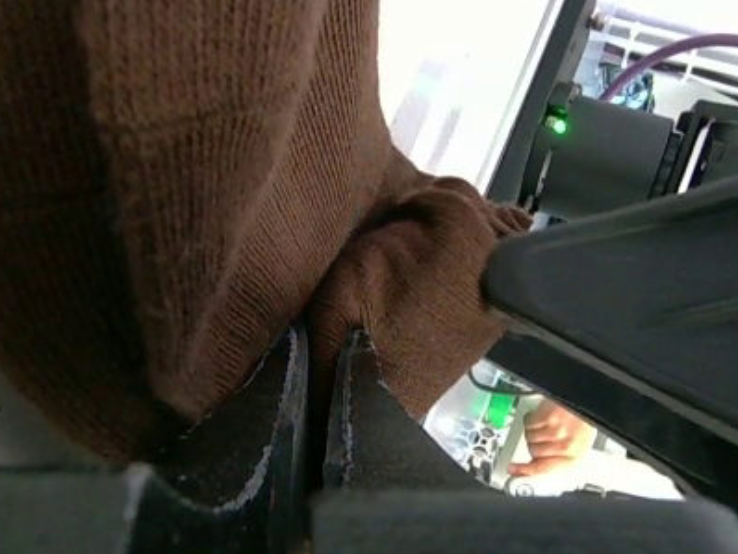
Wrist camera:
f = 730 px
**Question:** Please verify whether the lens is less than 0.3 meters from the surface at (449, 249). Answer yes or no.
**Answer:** Yes.

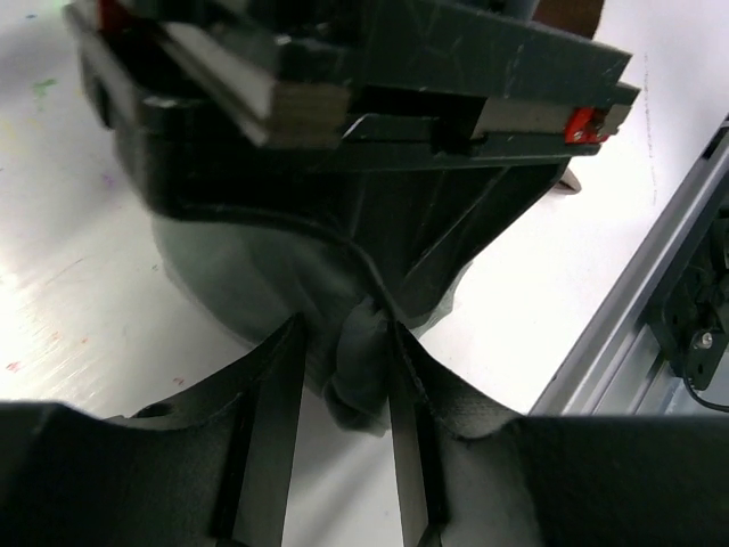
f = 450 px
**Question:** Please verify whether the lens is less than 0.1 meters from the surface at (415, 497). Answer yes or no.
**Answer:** Yes.

